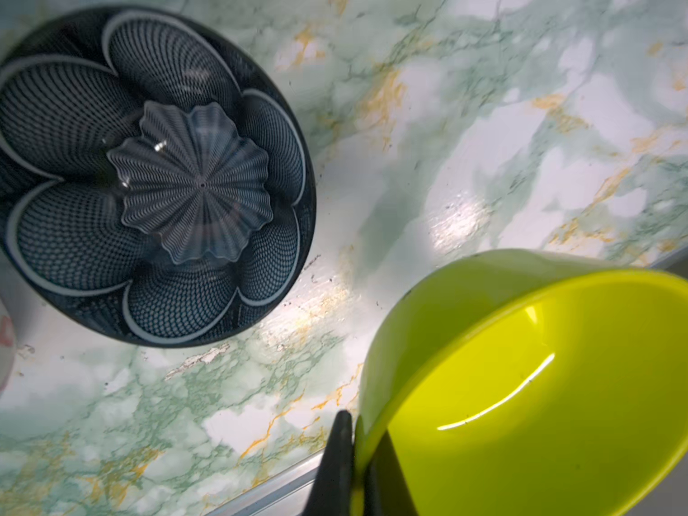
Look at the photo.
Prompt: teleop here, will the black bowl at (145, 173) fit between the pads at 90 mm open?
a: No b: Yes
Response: a

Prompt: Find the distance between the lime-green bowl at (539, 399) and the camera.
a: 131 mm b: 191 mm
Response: a

